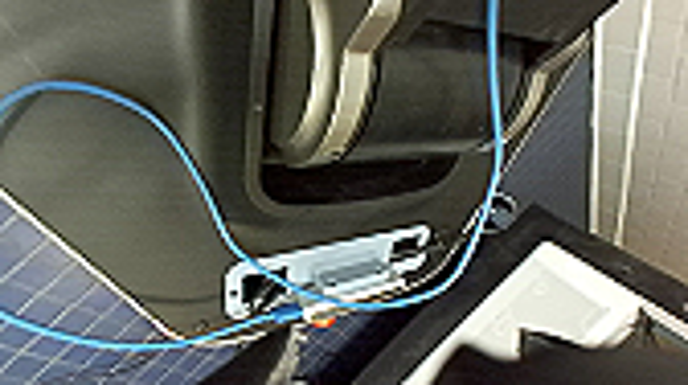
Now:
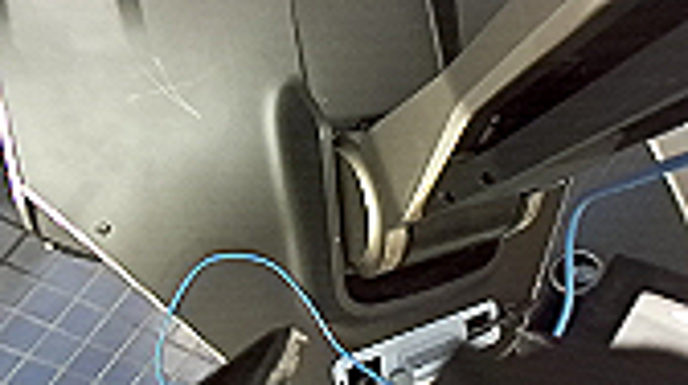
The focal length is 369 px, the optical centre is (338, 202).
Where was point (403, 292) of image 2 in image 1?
[332, 198]
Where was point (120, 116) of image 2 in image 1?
out of view
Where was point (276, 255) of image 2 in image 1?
[164, 113]
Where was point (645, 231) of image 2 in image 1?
[557, 188]
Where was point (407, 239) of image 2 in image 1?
[359, 124]
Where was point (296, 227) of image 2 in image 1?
[201, 77]
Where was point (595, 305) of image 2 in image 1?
[501, 246]
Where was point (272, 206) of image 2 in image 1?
[165, 34]
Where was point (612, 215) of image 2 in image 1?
[538, 167]
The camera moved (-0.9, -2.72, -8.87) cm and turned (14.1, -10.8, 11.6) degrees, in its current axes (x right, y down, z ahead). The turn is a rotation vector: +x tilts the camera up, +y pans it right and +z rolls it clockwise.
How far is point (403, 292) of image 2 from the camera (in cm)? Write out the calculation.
Same point in image 1: (332, 198)
Lens distortion: small
With the camera's turn undone = (332, 198) rotated by (-14.1, 10.8, -11.6) degrees = (412, 285)
Disparity in x = 412 - 403 = 9 px, too small to triangulate
Estimated depth: about 37.3 cm
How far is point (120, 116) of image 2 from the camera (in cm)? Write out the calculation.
Same point in image 1: out of view, so can't triangulate
Estimated depth: about 27.8 cm
